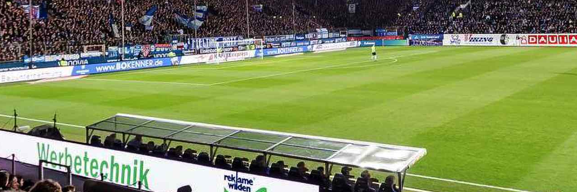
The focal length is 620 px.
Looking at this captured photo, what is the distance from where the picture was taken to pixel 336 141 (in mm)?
12772

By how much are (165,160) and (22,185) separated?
3397mm

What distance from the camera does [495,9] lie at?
2995 inches

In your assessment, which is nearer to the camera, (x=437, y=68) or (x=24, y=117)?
(x=24, y=117)

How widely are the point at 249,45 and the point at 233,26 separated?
929 centimetres

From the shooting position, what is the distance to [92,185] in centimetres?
259

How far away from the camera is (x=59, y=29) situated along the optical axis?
2152 inches

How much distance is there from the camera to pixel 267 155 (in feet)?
42.8

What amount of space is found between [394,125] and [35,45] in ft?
126

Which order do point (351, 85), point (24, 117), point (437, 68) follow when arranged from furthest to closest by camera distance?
1. point (437, 68)
2. point (351, 85)
3. point (24, 117)

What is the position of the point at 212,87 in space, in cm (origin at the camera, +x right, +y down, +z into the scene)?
(-409, -50, 3440)

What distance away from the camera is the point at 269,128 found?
2128 centimetres

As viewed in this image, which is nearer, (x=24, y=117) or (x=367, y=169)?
(x=367, y=169)

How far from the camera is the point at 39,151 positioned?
622 inches

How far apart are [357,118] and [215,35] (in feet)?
152

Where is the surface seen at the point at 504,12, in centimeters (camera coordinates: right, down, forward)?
(2684, -1038, 7467)

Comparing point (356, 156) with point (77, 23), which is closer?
point (356, 156)

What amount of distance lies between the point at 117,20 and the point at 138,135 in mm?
47273

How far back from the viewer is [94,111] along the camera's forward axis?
2711cm

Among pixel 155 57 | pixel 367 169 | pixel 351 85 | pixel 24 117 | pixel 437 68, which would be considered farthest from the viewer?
pixel 155 57

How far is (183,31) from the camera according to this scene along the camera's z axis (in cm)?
6470

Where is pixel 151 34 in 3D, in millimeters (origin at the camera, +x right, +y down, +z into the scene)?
(-13189, -6015, 61640)

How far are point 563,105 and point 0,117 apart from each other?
22.5 meters
